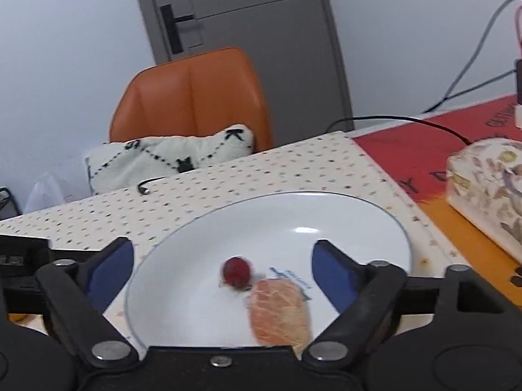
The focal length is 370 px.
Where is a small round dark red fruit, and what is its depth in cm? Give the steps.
Position in the image: (235, 270)
Opposite edges: (221, 273), (252, 273)
Size in pixels = 252 - 221 = 31 px
Actual size ≈ 2.5 cm
Distance = focal length * actual size / size in pixels = 370 * 2.5 / 31 = 29.8 cm
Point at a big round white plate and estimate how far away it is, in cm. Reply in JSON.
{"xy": [383, 225], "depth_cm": 26.1}
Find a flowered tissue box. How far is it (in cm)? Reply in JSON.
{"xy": [508, 195], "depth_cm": 21.6}
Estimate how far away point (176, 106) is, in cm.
105.0
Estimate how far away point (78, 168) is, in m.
1.868
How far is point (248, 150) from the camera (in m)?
0.880
